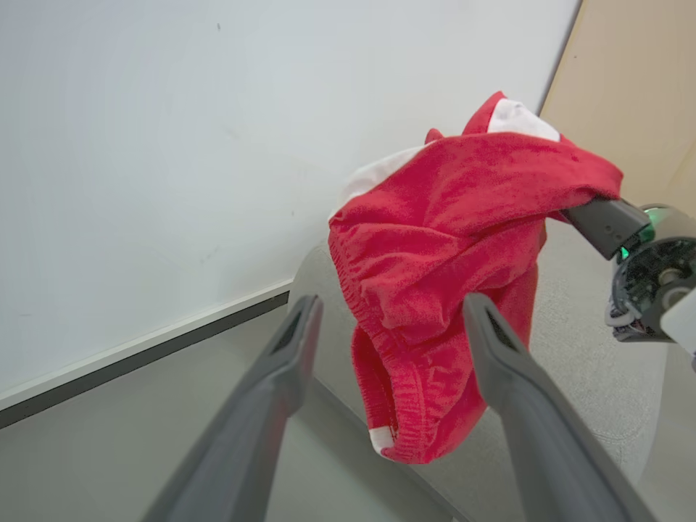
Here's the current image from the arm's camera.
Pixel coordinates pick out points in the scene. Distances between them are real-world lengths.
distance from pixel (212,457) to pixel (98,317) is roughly 69.8 cm
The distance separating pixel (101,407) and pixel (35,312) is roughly 22.1 cm.
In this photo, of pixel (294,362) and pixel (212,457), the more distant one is pixel (294,362).
